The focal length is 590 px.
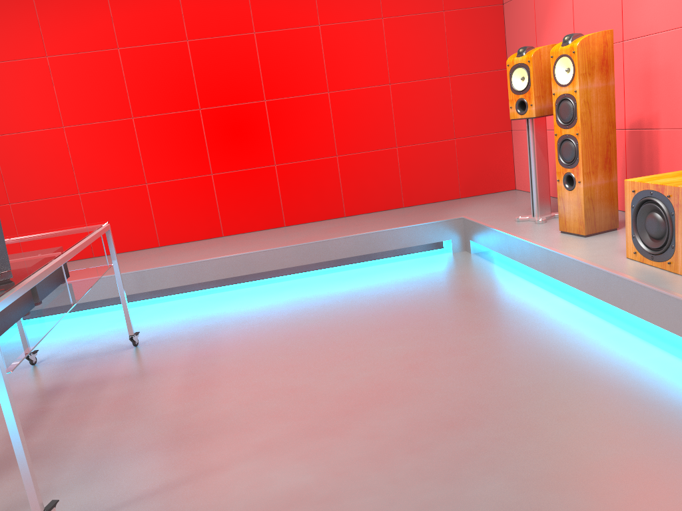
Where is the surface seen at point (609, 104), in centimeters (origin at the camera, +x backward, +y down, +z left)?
(-306, -78, -139)

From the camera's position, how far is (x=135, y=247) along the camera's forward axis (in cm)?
462

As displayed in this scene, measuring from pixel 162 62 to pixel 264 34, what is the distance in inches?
31.0

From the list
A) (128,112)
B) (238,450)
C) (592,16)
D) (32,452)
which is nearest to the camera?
(238,450)

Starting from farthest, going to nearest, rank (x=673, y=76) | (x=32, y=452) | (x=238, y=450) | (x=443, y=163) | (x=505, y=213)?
(x=443, y=163)
(x=505, y=213)
(x=673, y=76)
(x=32, y=452)
(x=238, y=450)

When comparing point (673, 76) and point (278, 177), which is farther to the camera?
point (278, 177)

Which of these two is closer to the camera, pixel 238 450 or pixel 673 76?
pixel 238 450

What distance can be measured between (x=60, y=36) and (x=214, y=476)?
366 cm

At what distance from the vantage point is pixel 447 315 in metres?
3.00

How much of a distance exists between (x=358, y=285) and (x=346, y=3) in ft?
7.42

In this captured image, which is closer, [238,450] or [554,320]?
[238,450]

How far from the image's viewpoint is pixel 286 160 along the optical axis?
4686 mm

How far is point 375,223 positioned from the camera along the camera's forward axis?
440 centimetres

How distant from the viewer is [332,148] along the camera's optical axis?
4.73 meters

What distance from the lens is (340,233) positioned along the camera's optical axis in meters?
4.18

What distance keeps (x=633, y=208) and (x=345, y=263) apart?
7.03ft

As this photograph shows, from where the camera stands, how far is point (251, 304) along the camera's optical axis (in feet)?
12.0

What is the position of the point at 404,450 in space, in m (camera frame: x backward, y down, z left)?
(-1.86, 0.61, -0.20)

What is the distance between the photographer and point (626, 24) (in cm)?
334

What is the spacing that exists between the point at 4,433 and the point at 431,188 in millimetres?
3555

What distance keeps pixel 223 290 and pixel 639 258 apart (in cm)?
260

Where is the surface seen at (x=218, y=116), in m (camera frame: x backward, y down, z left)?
(-4.53, -1.07, 0.94)

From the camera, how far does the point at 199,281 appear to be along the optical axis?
3958 millimetres
